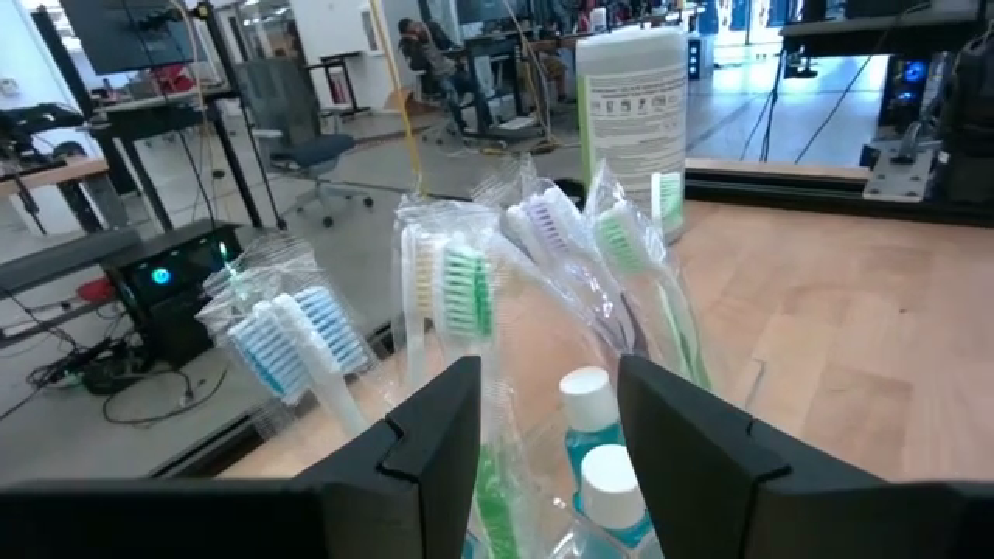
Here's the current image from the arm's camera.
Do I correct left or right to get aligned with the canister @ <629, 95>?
right
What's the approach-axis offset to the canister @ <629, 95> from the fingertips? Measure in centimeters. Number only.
40.1
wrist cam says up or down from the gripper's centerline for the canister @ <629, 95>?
up
